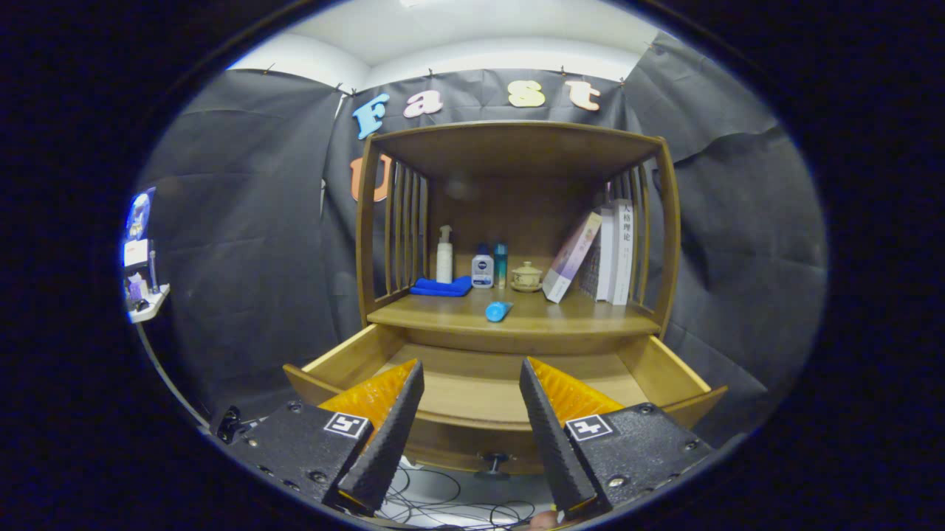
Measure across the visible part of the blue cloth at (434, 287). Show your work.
Actual size: about 15.2 cm
Edge pixels: (410, 289), (470, 286)
Size in pixels = sqrt((470 - 410)^2 + (289 - 286)^2) = 60 px
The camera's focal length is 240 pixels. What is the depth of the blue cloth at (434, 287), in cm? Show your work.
Depth = focal length * actual size / size in pixels = 240 * 15.2 / 60 = 60.8 cm
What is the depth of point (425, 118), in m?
1.008
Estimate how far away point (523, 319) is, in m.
0.399
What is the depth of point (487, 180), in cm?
65.2
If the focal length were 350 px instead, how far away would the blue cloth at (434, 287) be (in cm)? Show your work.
Depth = focal length * actual size / size in pixels = 350 * 15.2 / 60 = 88.7 cm
